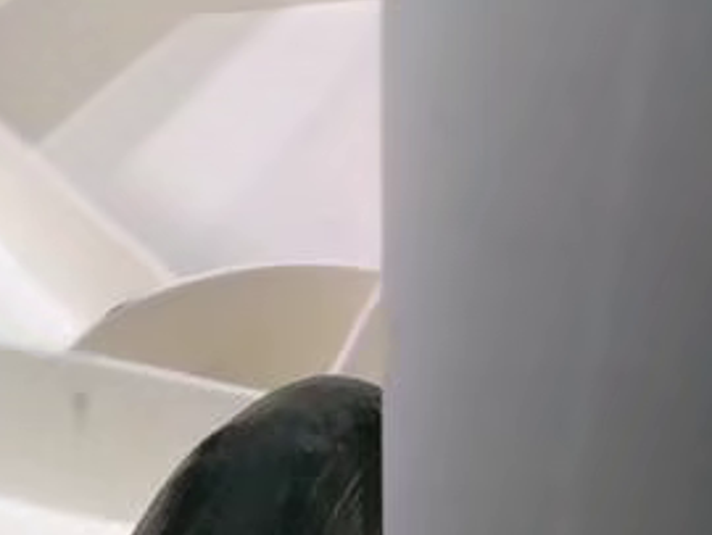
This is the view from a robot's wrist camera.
The distance between the lens and the surface at (304, 396) is 3.1 inches.
The distance between the lens and the surface at (705, 6) is 1.7 inches.
The distance between the lens and the surface at (304, 446) is 2.9 inches.
